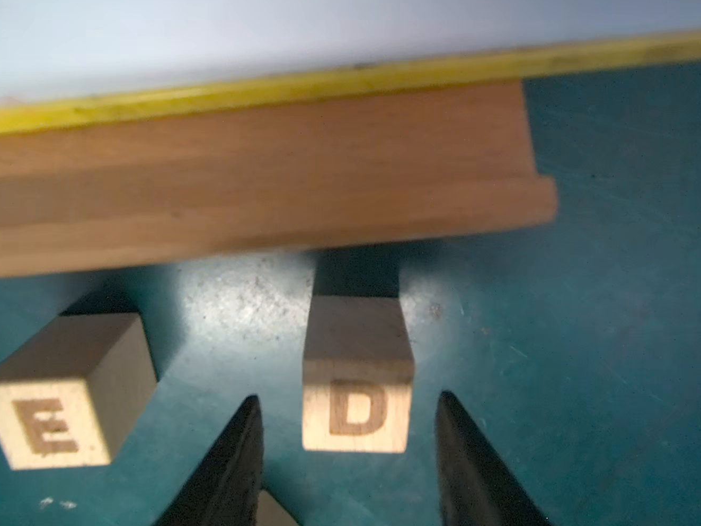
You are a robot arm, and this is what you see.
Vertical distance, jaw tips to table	35mm.
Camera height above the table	108mm.
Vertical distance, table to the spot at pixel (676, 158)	0mm.
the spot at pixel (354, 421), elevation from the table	31mm.
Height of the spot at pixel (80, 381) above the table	28mm.
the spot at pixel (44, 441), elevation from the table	29mm.
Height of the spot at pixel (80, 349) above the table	17mm.
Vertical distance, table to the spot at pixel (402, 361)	29mm.
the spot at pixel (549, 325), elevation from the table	0mm.
